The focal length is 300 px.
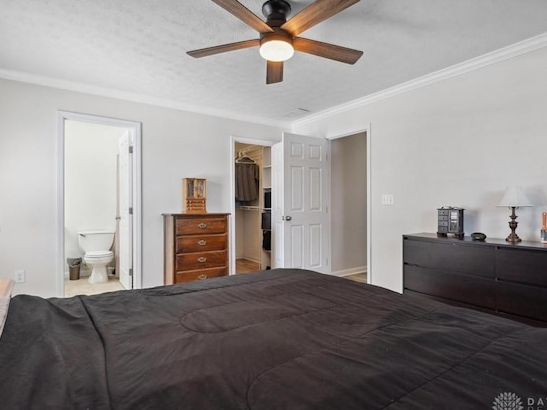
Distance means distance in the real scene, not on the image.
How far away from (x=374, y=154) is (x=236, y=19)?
2329 millimetres

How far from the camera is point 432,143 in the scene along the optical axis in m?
3.20

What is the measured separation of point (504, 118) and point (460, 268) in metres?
1.40

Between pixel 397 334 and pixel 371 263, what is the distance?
291cm

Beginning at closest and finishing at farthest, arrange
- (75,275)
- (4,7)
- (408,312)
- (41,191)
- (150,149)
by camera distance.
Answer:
(408,312), (4,7), (41,191), (150,149), (75,275)

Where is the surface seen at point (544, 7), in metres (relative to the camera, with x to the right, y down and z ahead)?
(1.88, -1.37, 2.05)

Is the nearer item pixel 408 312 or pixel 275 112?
pixel 408 312

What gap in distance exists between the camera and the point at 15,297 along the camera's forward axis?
146 cm

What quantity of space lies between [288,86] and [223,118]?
1323mm

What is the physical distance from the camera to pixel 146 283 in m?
3.80

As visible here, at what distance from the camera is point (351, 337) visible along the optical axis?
1.00 meters

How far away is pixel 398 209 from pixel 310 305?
2.56 meters

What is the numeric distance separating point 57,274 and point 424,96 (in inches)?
172

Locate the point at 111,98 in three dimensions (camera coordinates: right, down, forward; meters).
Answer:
(-1.88, -1.24, 3.63)

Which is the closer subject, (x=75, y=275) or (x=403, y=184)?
(x=403, y=184)

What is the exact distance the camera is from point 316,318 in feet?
3.87

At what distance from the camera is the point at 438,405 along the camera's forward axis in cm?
65

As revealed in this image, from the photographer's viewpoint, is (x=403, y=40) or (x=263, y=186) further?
(x=263, y=186)

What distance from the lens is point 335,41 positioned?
8.23ft

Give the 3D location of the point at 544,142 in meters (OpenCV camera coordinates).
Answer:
(2.22, -0.51, 2.42)

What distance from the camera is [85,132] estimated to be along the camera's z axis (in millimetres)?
5089

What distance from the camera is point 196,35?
2.43 meters

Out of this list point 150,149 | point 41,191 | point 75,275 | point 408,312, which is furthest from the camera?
point 75,275
